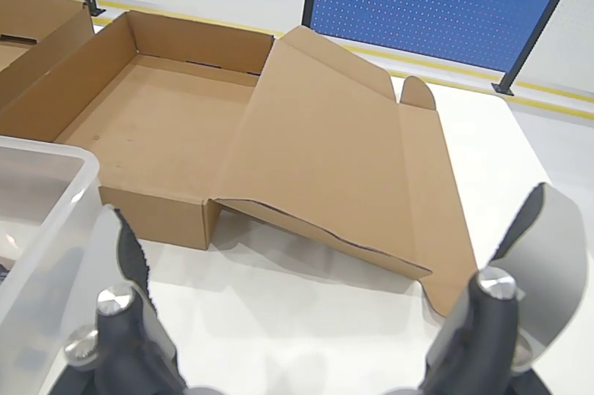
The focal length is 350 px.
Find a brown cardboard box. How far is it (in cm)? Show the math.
Location: (312, 146)
Edge pixels: (33, 85), (456, 192)
Size in pixels = √((456 − 33)² + (192 − 85)²) = 436 px
Real size ≈ 47.9 cm
Distance from the camera = focal length × real size / size in pixels = 350 × 47.9 / 436 = 38.5 cm
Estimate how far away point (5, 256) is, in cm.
28.3
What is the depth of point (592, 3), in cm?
203.0
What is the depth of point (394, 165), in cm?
40.5
